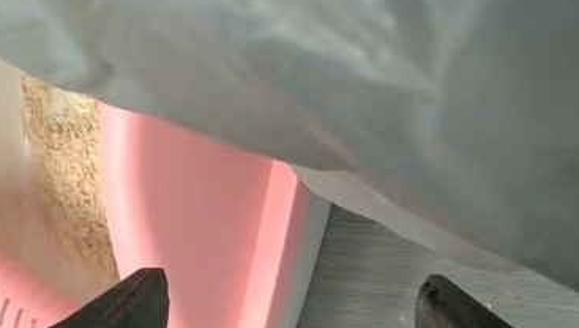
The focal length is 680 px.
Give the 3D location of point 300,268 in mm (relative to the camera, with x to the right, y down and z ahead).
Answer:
(5, 47, 304)

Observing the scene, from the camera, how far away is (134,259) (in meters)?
0.230

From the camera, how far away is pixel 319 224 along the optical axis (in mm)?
316

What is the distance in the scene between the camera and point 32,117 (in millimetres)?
456

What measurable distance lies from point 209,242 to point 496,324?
0.492 feet

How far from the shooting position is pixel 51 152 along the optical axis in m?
0.447

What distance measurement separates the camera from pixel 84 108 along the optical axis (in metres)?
0.429

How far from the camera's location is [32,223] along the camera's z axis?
18.43 inches

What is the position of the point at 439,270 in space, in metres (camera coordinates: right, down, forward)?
(0.070, 0.050, 0.314)

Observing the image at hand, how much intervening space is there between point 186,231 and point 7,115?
10.69 inches

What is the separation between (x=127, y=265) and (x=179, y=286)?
2.1 cm

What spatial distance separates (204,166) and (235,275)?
0.172 feet

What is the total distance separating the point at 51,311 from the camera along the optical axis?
13.96 inches

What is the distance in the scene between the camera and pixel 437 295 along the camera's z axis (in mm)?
126

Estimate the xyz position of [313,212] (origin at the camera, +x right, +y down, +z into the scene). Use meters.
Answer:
(0.010, 0.021, 0.290)

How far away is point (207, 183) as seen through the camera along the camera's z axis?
0.234m
